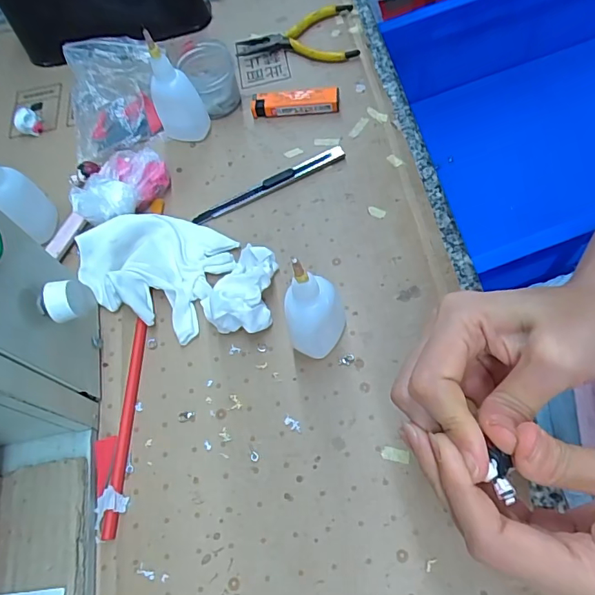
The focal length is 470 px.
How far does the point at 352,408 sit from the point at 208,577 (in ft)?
0.436

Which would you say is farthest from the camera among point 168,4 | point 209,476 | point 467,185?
point 467,185

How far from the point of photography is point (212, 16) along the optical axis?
541mm

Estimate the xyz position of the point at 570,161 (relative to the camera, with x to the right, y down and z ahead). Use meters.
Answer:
(0.529, -0.263, 0.906)

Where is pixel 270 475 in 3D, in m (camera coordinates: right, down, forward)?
(-0.017, 0.114, 0.299)

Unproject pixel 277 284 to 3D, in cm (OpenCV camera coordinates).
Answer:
(-1.5, -1.0, 35.8)

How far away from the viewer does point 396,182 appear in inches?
15.24

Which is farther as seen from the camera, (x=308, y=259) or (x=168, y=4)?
(x=168, y=4)

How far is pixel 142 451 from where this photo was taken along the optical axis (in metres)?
0.317

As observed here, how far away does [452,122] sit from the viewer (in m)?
0.829

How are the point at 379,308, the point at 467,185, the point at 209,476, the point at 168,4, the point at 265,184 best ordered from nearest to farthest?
1. the point at 209,476
2. the point at 379,308
3. the point at 265,184
4. the point at 168,4
5. the point at 467,185

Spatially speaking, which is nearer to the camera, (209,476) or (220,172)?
(209,476)

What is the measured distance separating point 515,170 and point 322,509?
83.3cm

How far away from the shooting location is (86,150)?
0.449 m

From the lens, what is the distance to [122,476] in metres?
0.310

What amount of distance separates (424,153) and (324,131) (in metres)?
0.091

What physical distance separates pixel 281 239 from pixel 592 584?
28.5 cm

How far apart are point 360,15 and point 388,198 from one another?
0.257 m

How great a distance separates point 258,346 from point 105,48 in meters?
0.371

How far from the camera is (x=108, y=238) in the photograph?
37.6 centimetres

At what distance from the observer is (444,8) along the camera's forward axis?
25.68 inches

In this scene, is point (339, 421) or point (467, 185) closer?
point (339, 421)

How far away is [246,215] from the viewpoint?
0.394 m
